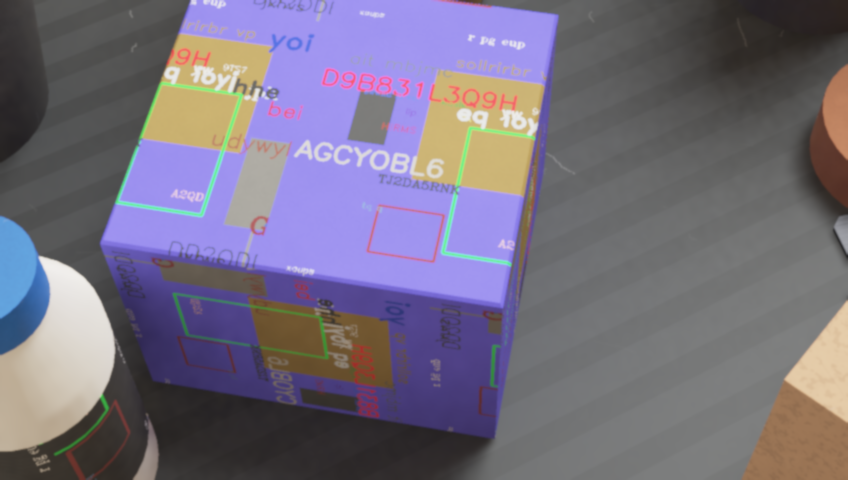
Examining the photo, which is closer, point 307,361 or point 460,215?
point 460,215

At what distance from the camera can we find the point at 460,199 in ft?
1.145

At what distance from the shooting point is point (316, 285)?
34.1 cm

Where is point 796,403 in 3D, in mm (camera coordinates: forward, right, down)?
(217, 57, 25)

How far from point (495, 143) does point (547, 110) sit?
5.2cm

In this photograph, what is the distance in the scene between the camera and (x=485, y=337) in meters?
0.347

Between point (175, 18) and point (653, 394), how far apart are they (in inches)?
8.07

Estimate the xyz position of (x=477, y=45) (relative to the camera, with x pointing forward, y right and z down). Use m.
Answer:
(0.375, 0.014, -0.051)

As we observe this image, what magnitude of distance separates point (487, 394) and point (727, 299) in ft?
0.290

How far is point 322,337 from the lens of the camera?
363mm

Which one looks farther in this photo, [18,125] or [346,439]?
[18,125]

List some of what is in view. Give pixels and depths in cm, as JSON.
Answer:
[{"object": "box", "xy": [339, 204], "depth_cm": 34.9}]

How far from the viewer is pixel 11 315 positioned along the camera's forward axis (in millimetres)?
303

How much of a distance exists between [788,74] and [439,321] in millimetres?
180

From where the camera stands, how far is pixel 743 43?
0.470 metres

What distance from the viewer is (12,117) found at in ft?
1.433

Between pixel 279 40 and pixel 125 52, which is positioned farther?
pixel 125 52

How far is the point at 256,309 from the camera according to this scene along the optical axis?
0.357 m
